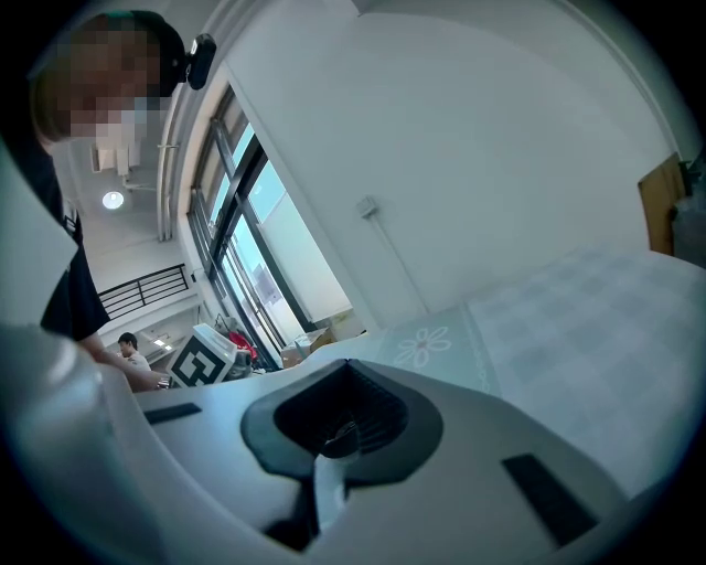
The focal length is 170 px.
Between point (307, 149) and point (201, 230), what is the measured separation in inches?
135.12

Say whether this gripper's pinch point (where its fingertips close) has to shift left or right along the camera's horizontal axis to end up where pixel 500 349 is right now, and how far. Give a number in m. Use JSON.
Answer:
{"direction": "right", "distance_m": 0.259}

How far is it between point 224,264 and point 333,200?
2.672 metres

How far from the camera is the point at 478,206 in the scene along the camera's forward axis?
52.3cm

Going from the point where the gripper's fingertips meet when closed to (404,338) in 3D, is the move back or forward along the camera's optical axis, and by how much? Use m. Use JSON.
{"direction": "forward", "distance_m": 0.359}

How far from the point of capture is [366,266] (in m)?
0.850

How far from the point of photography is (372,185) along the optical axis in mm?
709

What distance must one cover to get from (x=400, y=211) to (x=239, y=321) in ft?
10.439

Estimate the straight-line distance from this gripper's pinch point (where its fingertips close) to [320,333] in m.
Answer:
1.250

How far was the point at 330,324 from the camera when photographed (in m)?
1.698

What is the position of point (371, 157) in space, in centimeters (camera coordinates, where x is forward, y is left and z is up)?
(66.5, -8.4, 56.4)

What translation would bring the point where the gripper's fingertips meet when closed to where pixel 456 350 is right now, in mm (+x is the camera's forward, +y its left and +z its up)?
(185, -215, -90)

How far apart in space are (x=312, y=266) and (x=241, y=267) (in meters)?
1.407

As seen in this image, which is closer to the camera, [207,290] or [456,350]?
[456,350]

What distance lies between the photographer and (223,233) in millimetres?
2072

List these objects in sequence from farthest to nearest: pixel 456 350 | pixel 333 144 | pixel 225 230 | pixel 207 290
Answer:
pixel 207 290
pixel 225 230
pixel 333 144
pixel 456 350

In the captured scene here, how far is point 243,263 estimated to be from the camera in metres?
2.106

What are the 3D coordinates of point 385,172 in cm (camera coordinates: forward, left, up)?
(66.0, -14.4, 47.6)

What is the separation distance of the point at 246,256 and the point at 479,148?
2480mm

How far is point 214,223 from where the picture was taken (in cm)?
206.4

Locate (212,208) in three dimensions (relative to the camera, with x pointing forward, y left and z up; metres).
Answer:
(2.527, 2.735, 1.397)

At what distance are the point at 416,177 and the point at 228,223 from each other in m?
2.436

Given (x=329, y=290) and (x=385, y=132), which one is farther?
(x=329, y=290)

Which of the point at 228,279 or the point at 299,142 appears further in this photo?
the point at 228,279

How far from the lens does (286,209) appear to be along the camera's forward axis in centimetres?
141.3

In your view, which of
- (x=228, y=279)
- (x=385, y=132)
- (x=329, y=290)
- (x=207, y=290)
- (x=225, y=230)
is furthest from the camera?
(x=207, y=290)

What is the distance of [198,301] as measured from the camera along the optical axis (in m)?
3.000
